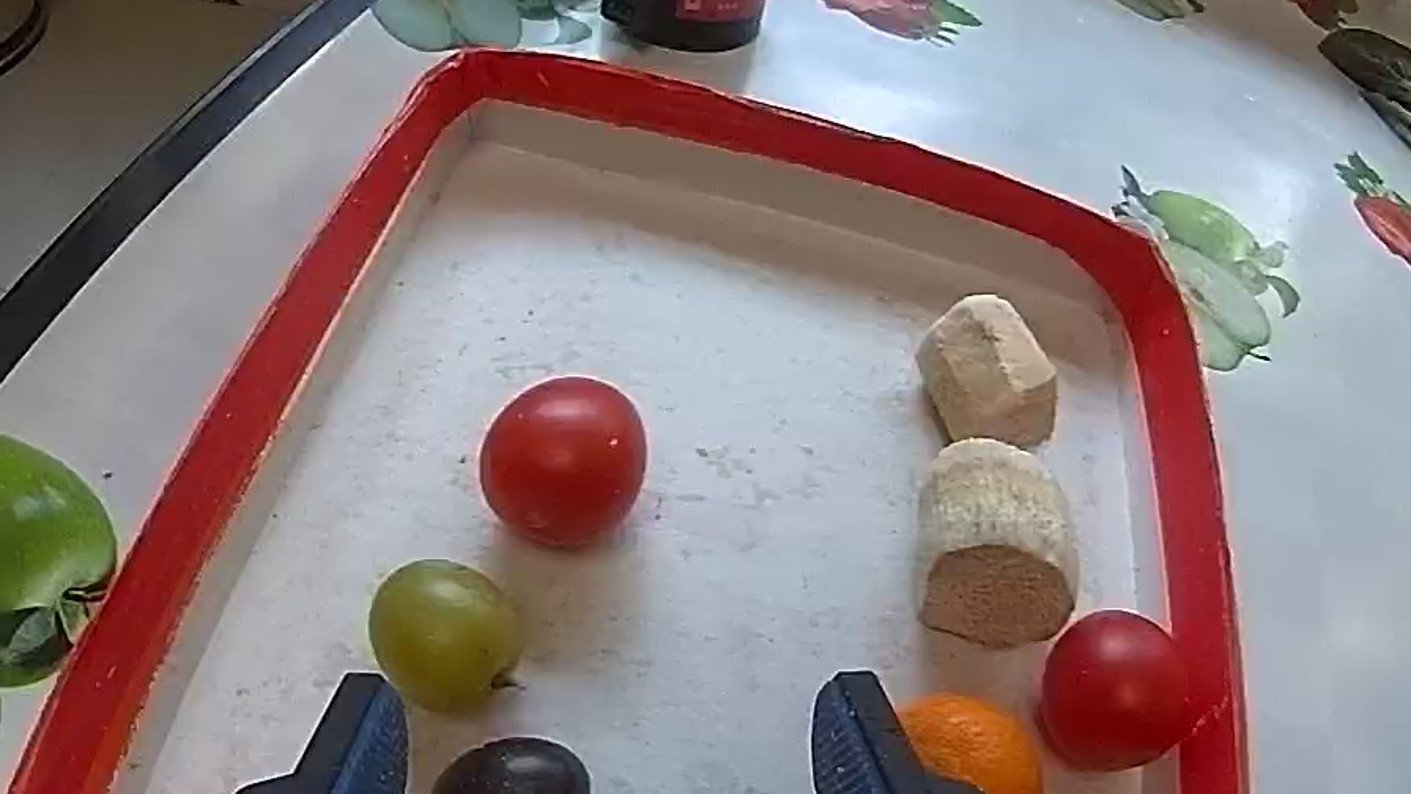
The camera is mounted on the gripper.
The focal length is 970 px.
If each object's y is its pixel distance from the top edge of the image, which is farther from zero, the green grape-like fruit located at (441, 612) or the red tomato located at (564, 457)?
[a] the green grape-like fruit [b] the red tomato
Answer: [a] the green grape-like fruit
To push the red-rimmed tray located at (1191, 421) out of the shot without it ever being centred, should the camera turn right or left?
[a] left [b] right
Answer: [a] left
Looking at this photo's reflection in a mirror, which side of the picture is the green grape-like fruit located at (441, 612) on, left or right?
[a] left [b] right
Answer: [b] right
